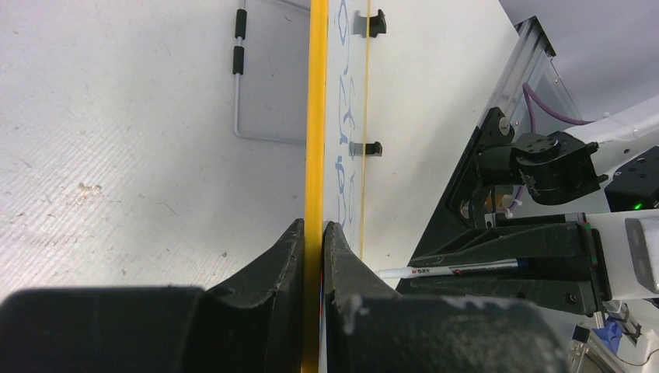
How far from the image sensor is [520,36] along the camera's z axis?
59.8cm

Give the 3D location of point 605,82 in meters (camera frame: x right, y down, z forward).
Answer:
(0.537, -0.208, 0.641)

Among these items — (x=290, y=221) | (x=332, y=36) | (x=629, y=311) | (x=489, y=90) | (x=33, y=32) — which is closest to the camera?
(x=332, y=36)

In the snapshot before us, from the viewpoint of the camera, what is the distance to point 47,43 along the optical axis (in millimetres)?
258

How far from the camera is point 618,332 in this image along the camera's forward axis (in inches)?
30.99

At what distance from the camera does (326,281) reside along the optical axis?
0.082m

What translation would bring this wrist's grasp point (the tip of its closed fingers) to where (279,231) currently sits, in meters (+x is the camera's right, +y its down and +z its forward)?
(-0.047, 0.027, 0.212)

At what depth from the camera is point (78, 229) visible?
0.887ft

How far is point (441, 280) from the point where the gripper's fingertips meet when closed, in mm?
170

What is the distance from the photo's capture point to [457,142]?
510 millimetres

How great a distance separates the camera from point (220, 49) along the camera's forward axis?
0.326 m

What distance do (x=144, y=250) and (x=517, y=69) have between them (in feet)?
2.091

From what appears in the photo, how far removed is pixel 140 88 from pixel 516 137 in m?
0.578

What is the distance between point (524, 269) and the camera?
10.13 inches

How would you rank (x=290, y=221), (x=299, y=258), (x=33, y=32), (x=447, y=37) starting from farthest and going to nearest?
(x=447, y=37) > (x=290, y=221) > (x=33, y=32) > (x=299, y=258)

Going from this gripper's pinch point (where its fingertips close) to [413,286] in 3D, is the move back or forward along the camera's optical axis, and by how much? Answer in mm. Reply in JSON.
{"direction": "forward", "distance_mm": 145}

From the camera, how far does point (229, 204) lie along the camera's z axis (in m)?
0.334

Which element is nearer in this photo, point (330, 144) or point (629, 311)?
point (330, 144)

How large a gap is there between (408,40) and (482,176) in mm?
228

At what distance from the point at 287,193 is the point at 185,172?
0.105 meters

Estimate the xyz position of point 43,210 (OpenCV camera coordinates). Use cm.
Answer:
(-22.2, 1.6, 25.9)

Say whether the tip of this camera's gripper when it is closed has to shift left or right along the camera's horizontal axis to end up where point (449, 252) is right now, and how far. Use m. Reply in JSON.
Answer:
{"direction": "right", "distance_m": 0.108}

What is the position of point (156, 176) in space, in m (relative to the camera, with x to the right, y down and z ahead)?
(-0.153, -0.013, 0.300)

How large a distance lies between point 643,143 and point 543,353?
49.3cm

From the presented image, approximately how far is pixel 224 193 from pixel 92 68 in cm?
14.9

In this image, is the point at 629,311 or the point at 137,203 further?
the point at 629,311

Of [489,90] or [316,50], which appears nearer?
[316,50]
